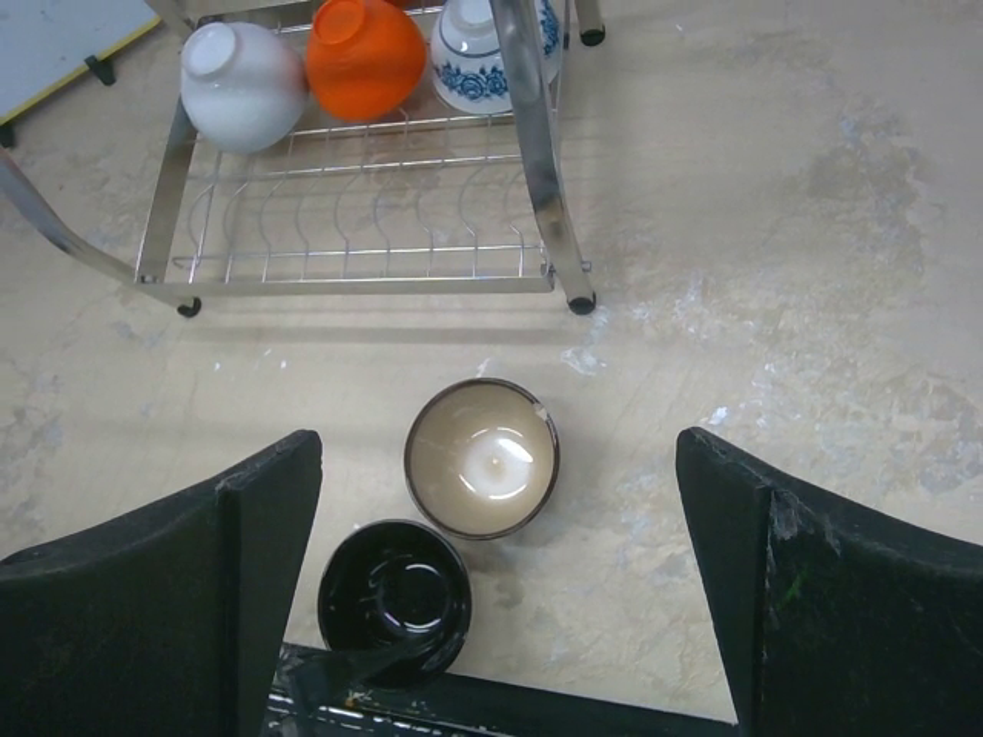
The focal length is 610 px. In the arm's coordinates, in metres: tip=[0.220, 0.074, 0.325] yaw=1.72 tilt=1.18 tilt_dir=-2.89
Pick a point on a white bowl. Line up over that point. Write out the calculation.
White bowl: pixel (466, 52)
Going straight down, the gripper lands at: (606, 512)
Offset right in the image: about -0.082 m
Offset up in the image: about 0.345 m
Image right, in the arm's axes = (cos(yaw), sin(yaw)) = (cos(1.72), sin(1.72)) = (-0.149, 0.989)
Image up, in the arm's axes = (-sin(yaw), cos(yaw)) = (-0.989, -0.149)
Move = offset right * image right + offset up * image up = -0.082 * (-0.149, 0.989) + 0.345 * (-0.989, -0.149) = (-0.329, -0.133) m
Goal = tip + move = (0.220, 0.074) + (-0.329, -0.133) = (-0.109, -0.059) m
Length of the move = sqrt((-0.329)^2 + (-0.133)^2) = 0.355 m
Lined up before moving (within 0.02 m)? 0.355 >= 0.02, so no
